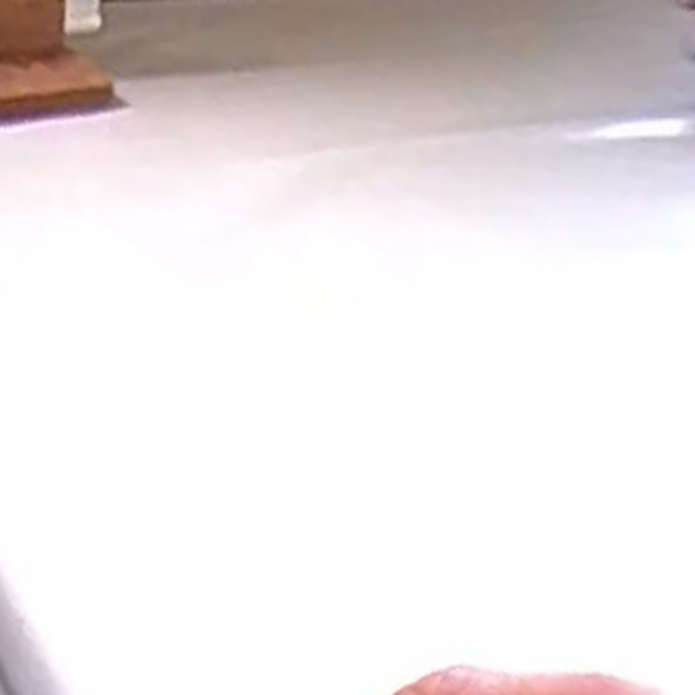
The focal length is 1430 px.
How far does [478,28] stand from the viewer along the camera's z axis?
1263 millimetres

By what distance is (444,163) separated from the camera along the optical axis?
43.96 inches

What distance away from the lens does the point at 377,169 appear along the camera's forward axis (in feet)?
3.579

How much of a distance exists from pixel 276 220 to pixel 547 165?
0.779 ft

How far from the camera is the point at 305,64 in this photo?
1.182m

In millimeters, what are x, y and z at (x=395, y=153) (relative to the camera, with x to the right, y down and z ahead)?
(33, -143, 1110)

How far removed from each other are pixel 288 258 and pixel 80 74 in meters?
0.226

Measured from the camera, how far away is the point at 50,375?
87.5 cm

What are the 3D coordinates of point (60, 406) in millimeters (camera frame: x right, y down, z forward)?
(-177, 36, 873)

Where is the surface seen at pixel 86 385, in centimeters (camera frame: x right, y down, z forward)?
(-16.3, 2.3, 88.4)

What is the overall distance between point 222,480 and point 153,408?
0.064 metres

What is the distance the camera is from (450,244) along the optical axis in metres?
1.052

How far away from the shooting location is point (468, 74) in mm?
1204

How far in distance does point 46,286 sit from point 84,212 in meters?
0.073

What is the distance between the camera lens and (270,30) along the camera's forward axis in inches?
47.79

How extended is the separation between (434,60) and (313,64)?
3.99 inches

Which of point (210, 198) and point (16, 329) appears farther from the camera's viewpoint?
point (210, 198)

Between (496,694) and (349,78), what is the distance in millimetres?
1008

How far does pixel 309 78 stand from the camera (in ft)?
3.824

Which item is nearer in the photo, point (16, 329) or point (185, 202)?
point (16, 329)
